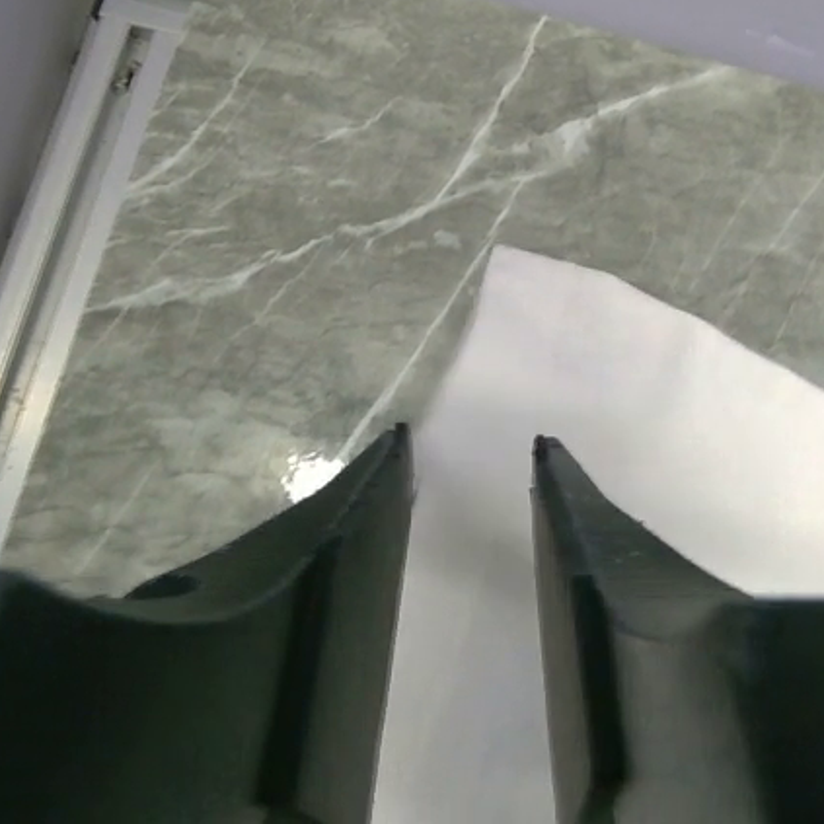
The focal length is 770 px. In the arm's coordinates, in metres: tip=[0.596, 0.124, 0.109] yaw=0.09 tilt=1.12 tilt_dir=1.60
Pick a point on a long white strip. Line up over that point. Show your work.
Long white strip: pixel (774, 484)
Going straight down, the gripper lands at: (453, 485)
Gap right in the picture ≈ 0.102 m
Gap up in the picture ≈ 0.002 m
Picture right, in the arm's axes = (cos(yaw), sin(yaw)) = (cos(0.09), sin(0.09)) = (0.996, 0.090)
Picture up, in the arm's axes = (-sin(yaw), cos(yaw)) = (-0.090, 0.996)
Move = gap right × picture right + gap up × picture up = 0.102 × (0.996, 0.090) + 0.002 × (-0.090, 0.996) = (0.101, 0.011) m
Target = tip + move = (0.596, 0.124) + (0.101, 0.011) = (0.697, 0.135) m
Length of the move = √(0.101² + 0.011²) = 0.102 m
Lined up already (within 0.02 m)? 0.102 ≥ 0.02, so no
